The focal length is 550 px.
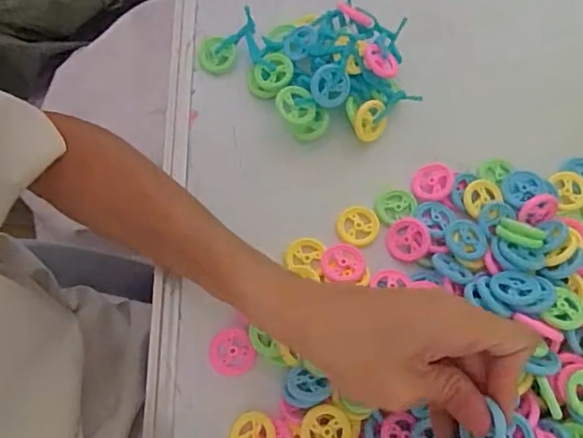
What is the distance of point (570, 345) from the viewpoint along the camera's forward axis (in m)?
0.34

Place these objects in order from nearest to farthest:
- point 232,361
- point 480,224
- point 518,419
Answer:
1. point 518,419
2. point 232,361
3. point 480,224

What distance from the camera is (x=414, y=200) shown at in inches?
15.61

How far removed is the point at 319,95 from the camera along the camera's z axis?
0.40 metres

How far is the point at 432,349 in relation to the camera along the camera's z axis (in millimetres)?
256

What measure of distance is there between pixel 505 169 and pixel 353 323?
0.22 meters

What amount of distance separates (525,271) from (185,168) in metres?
0.26

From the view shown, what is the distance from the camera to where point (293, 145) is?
0.42m

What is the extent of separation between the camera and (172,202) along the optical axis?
0.32 metres

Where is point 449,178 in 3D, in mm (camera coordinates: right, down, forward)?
(114, -29, 397)

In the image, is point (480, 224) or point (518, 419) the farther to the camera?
point (480, 224)

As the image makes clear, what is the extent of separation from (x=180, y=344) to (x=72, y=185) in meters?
0.12

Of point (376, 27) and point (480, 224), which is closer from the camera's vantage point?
point (480, 224)

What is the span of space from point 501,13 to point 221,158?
0.29 metres

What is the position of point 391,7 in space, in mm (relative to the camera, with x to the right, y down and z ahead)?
(86, -183, 477)

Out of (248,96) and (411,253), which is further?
(248,96)

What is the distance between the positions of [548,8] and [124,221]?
0.41 metres

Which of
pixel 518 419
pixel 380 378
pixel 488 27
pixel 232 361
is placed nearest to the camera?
pixel 380 378

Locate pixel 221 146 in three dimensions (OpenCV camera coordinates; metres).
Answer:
(-0.054, -0.056, 0.423)

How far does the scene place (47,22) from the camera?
2.804 ft

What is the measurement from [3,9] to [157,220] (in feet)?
2.18

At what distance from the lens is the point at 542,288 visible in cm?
34.8

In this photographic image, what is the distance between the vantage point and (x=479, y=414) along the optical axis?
264 millimetres
